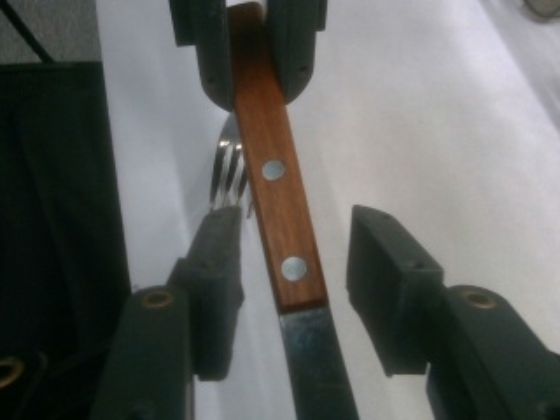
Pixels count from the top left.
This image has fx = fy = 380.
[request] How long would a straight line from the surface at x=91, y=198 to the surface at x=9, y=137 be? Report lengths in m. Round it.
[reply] 0.06
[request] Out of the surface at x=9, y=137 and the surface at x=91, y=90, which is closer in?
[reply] surface at x=9, y=137
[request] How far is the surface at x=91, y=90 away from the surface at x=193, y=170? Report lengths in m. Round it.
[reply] 0.13
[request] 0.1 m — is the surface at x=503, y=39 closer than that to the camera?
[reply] no
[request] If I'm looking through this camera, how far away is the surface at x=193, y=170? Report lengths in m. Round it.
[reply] 0.16
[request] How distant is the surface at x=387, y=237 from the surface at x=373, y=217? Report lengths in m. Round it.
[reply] 0.01
